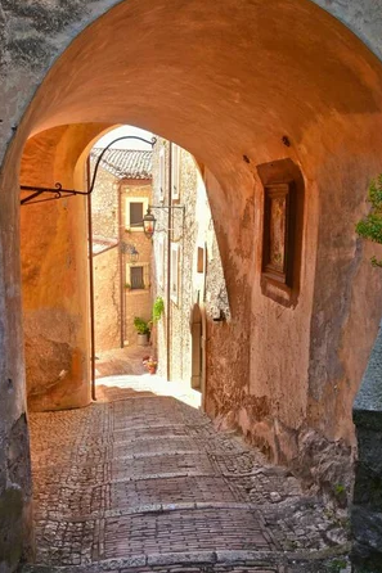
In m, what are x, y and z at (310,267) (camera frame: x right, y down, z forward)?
(1.25, -0.20, 5.65)

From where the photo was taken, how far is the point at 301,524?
481 cm

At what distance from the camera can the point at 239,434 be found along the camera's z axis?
26.6 ft

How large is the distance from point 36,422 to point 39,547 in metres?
4.79

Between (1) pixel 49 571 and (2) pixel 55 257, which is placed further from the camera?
(2) pixel 55 257

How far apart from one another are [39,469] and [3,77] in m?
4.73

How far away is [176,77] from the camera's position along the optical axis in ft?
17.8

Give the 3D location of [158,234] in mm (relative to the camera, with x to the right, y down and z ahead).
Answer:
(-1155, -1882, 19632)

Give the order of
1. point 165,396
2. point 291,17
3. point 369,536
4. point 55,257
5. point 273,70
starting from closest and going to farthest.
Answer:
point 369,536, point 291,17, point 273,70, point 55,257, point 165,396

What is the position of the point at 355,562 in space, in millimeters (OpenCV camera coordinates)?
(715, 1196, 2348)

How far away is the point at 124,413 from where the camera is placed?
958 cm

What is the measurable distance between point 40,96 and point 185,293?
35.2 feet

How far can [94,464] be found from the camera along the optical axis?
6756 mm

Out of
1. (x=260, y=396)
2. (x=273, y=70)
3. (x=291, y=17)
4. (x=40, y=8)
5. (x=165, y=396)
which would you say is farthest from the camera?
(x=165, y=396)

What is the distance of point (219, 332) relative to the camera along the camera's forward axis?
31.4 ft

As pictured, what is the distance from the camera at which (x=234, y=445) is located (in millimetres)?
7699

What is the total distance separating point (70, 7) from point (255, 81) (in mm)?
2233

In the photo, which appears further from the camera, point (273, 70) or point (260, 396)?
point (260, 396)

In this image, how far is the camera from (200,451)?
23.7 feet

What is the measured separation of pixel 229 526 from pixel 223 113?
14.1 ft

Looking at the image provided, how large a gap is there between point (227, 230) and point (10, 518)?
237 inches

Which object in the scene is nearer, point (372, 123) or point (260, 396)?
point (372, 123)

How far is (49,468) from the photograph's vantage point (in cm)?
654
